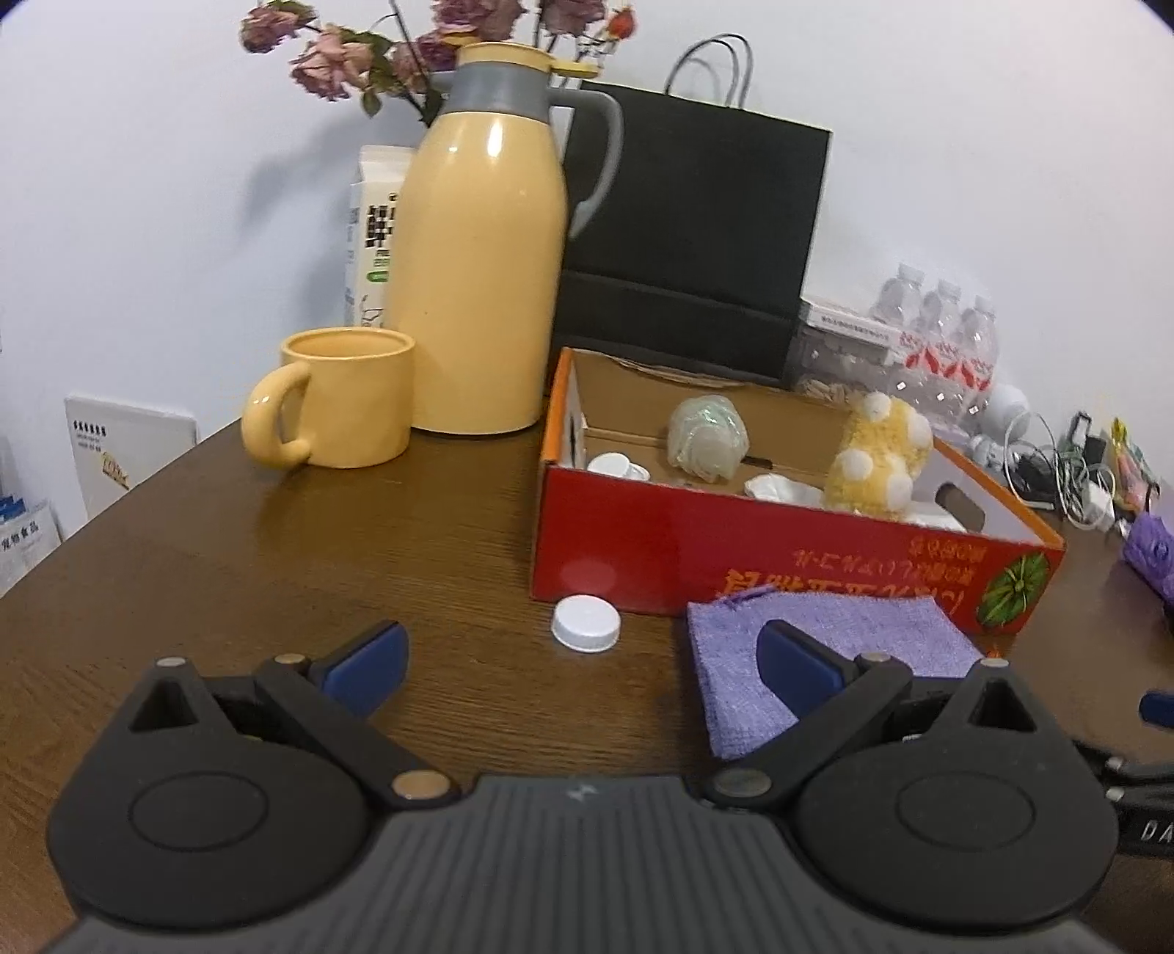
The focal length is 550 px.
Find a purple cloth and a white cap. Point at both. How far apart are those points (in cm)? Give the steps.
Purple cloth: at (883, 625), depth: about 21.9 cm
White cap: at (585, 622), depth: about 22.9 cm
Offset across the image: about 13.7 cm
Depth offset = 22.9 - 21.9 = 1.0 cm
Straight-line distance = sqrt(offset across the image^2 + depth offset^2) = sqrt(13.7^2 + 1.0^2) = 13.7 cm
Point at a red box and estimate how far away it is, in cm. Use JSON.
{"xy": [734, 558], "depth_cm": 23.5}
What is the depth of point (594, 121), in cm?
43.5
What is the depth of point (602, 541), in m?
0.233
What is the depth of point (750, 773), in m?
0.061
